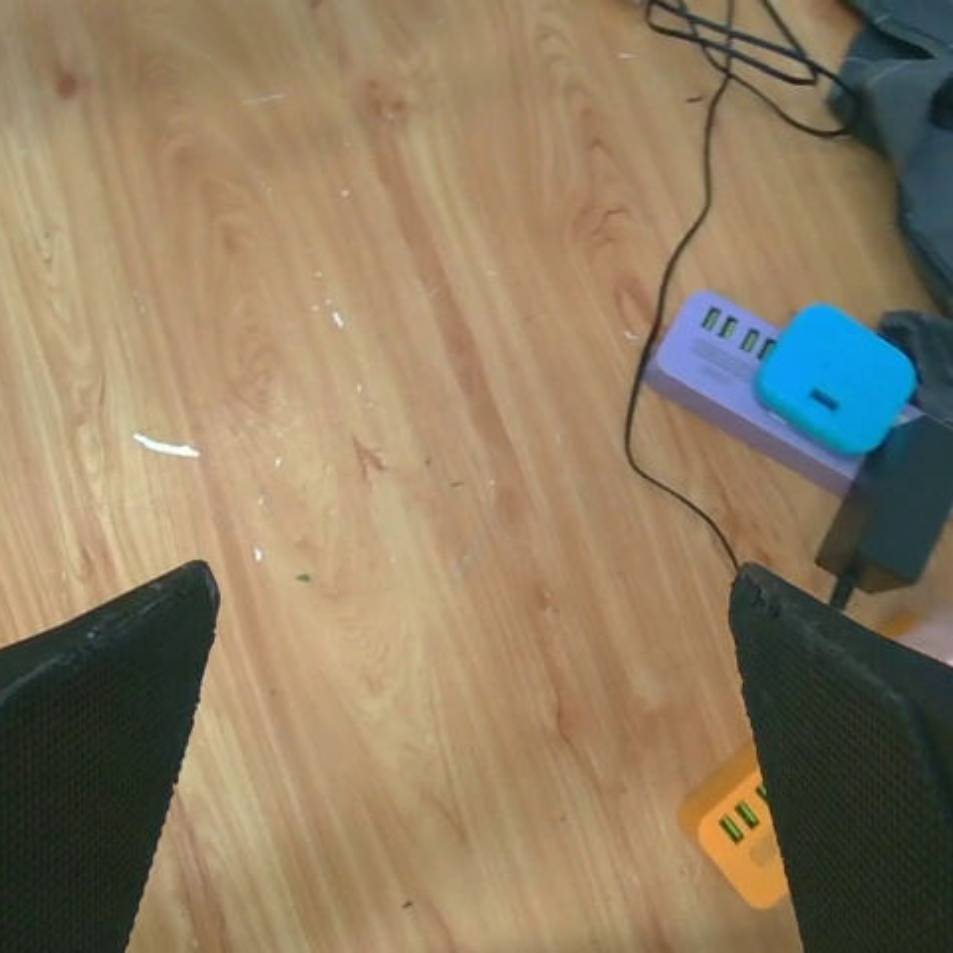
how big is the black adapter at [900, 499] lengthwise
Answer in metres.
0.079 metres
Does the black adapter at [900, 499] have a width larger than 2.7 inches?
No
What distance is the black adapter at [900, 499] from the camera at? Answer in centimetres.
36.2 centimetres
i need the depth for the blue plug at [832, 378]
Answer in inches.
15.7 inches
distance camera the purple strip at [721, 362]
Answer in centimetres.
41.5 centimetres
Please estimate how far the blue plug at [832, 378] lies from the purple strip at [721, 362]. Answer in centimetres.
5.2 centimetres
